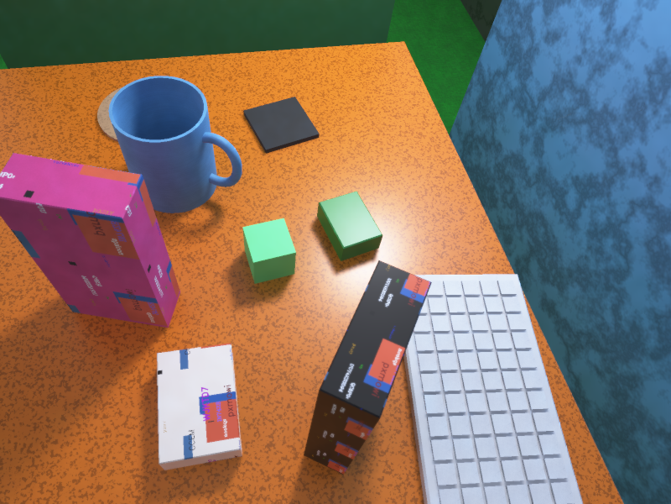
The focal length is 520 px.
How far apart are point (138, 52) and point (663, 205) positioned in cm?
70.6

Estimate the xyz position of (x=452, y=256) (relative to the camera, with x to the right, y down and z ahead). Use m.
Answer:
(0.126, 0.005, 0.558)

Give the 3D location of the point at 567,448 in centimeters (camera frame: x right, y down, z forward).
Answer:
(20.0, 17.0, 44.8)

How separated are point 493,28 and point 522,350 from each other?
514mm

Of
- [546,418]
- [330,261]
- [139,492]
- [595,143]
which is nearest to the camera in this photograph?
[139,492]

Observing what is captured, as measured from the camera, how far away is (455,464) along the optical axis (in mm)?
430

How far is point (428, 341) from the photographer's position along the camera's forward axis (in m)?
0.484

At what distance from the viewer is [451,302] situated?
50.8cm

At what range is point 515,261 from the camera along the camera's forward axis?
811mm

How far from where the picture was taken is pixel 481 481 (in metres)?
0.425

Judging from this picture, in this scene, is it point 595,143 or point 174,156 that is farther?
point 595,143

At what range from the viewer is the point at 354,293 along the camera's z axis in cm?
52.2

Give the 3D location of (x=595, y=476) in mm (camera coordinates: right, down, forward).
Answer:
(226, 194, 450)

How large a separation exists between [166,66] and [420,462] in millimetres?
558

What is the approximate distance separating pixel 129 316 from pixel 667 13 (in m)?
0.575

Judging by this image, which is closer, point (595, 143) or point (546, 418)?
point (546, 418)

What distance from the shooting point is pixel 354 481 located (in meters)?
0.429

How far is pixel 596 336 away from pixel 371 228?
0.340 meters

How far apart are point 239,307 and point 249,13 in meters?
0.470

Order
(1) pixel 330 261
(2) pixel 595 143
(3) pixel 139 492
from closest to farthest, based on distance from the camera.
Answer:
1. (3) pixel 139 492
2. (1) pixel 330 261
3. (2) pixel 595 143

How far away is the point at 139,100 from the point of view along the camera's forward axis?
517mm

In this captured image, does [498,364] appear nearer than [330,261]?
Yes

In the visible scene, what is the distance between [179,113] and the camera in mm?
546
